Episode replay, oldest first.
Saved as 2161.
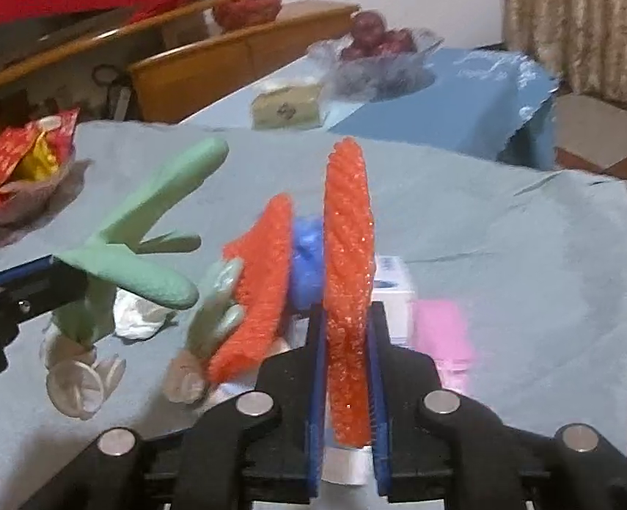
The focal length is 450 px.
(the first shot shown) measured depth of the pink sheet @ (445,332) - 31.0 cm.
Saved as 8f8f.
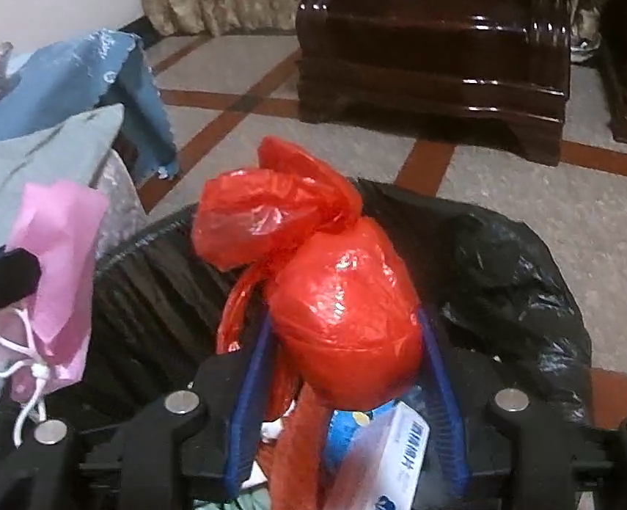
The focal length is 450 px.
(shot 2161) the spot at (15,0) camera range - 105.0 cm.
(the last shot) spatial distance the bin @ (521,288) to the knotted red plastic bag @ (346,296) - 15.3 cm.
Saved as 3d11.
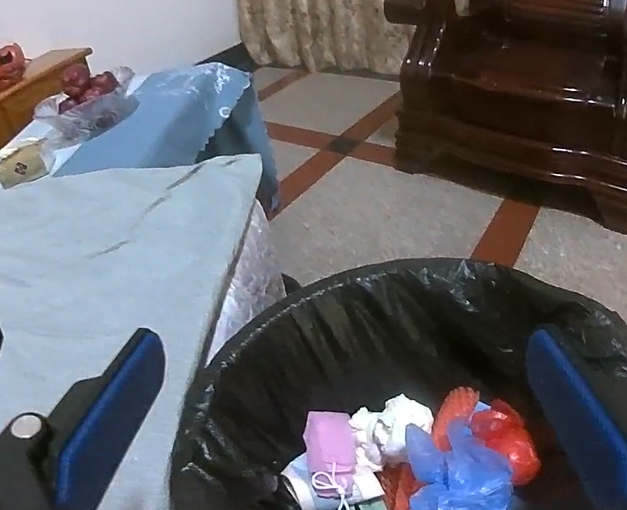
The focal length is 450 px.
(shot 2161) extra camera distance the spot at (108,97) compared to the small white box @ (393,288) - 129.2 cm.
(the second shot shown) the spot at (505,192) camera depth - 104.5 cm.
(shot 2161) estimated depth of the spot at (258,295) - 30.0 cm.
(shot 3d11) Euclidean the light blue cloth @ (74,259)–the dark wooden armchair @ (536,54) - 147.8 cm.
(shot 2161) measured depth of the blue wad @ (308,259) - 36.6 cm.
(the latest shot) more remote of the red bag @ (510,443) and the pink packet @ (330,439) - The pink packet.
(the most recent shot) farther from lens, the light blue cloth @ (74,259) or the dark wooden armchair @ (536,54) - The dark wooden armchair.
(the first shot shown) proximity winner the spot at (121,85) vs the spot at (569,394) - The spot at (569,394).
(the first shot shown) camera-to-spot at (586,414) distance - 23.6 cm.
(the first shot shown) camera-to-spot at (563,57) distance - 195.2 cm.
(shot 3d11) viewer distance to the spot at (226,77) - 112.5 cm.
